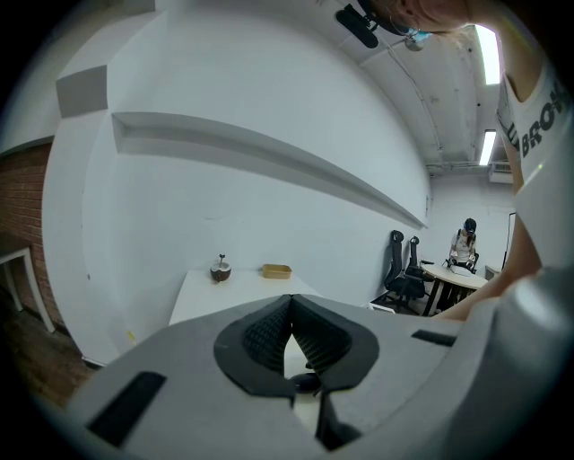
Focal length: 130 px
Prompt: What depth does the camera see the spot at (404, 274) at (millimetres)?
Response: 2004 mm

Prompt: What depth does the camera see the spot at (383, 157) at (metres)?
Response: 1.236 m

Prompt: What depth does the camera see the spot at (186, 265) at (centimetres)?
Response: 63.2 cm

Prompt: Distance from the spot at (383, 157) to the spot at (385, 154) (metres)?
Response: 0.078 m

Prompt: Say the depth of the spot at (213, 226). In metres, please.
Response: 0.689 m

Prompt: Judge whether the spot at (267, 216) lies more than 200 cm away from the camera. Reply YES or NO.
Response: NO

